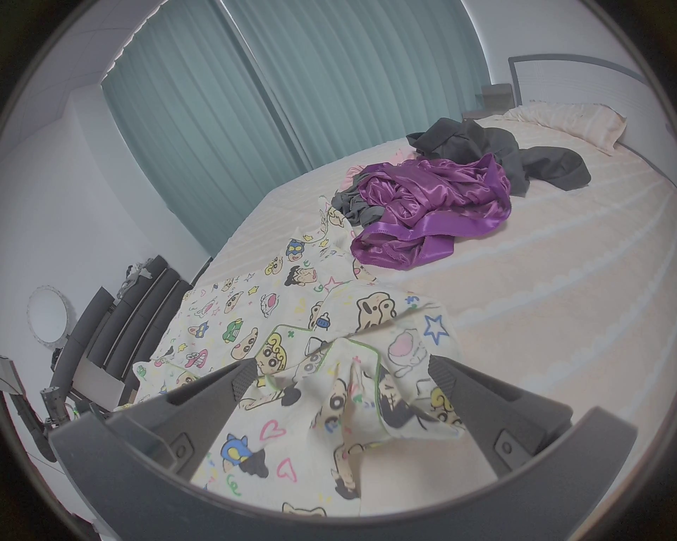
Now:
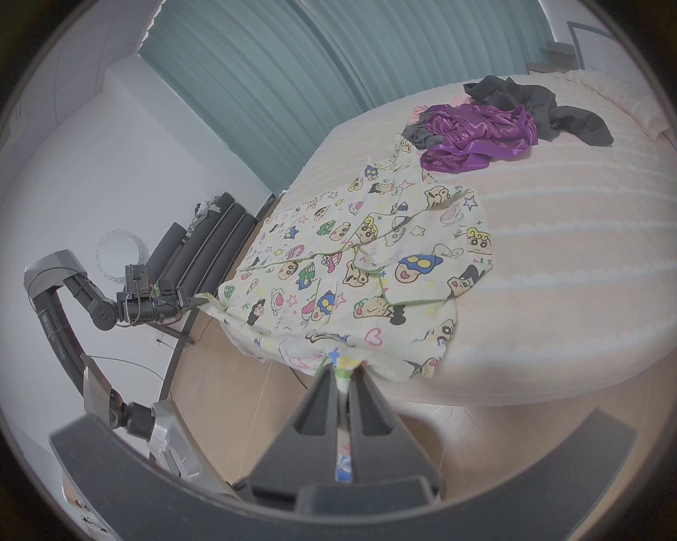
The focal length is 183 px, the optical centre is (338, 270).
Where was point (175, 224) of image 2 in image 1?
[101, 289]
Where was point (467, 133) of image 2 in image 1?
[417, 202]
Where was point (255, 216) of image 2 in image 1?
[190, 282]
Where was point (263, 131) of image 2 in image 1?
[201, 190]
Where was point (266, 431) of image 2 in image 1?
out of view
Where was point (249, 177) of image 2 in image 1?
[185, 239]
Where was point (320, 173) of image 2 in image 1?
[239, 252]
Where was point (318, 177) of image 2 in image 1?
[236, 258]
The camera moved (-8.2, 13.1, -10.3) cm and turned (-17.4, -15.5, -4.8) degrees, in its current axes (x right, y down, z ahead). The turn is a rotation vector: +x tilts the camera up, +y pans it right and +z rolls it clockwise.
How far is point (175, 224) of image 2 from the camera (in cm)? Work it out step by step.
In image 1: (101, 289)
Lens distortion: too large to triangulate
Depth ≈ 135.2 cm
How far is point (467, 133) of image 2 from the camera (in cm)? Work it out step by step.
In image 1: (417, 202)
Lens distortion: too large to triangulate
Depth ≈ 26.6 cm
